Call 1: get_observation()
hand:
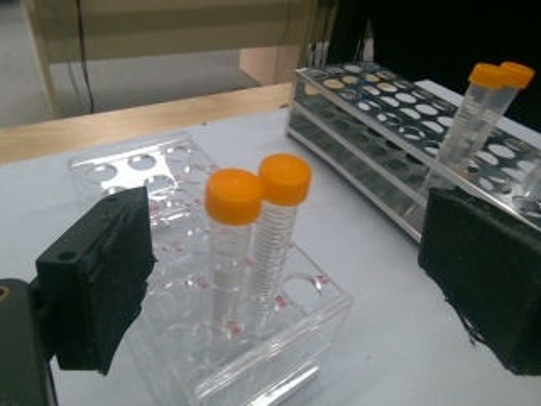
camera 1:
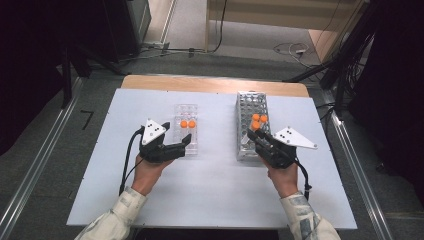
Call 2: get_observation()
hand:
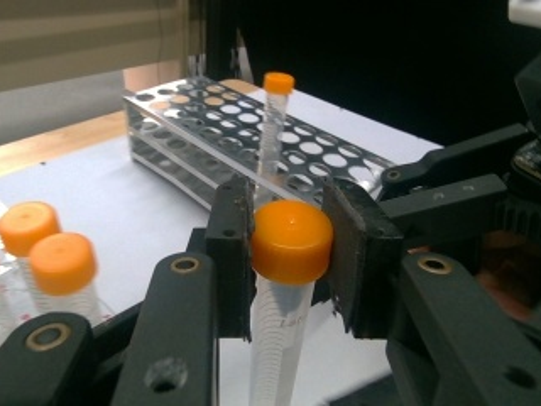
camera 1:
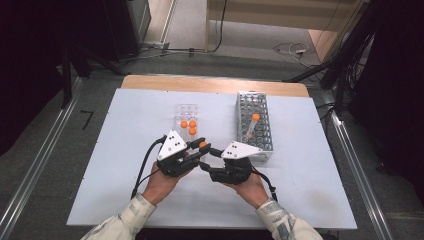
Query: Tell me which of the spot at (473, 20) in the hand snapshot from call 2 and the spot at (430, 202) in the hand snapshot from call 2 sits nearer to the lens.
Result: spot at (430, 202) in the hand snapshot from call 2
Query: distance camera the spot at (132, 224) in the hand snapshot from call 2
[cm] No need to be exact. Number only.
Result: 31
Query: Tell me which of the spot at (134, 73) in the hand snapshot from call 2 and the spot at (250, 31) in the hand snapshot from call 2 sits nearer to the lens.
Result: spot at (250, 31) in the hand snapshot from call 2
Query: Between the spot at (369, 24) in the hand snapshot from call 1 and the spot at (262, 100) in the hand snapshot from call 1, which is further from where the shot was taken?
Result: spot at (369, 24) in the hand snapshot from call 1
